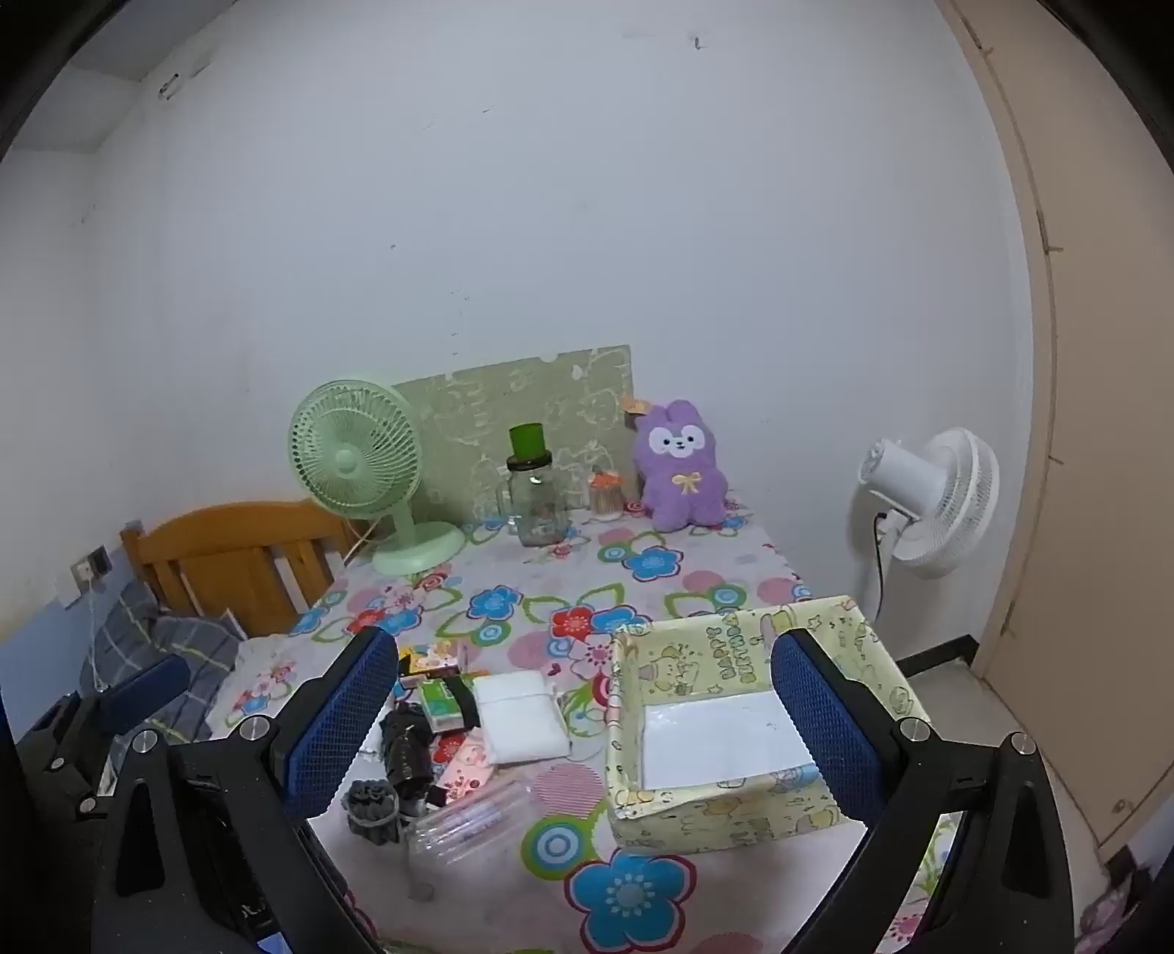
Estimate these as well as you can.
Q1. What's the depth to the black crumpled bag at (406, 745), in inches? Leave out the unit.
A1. 12.6

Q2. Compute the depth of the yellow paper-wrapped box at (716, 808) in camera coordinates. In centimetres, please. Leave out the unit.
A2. 19.9

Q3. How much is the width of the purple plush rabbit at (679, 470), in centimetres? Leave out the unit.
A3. 12.6

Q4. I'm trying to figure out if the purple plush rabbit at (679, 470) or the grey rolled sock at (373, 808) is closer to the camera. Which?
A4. grey rolled sock

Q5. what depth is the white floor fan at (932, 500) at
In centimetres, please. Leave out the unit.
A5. 62.0

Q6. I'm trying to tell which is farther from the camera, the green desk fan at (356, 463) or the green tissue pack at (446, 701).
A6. green desk fan

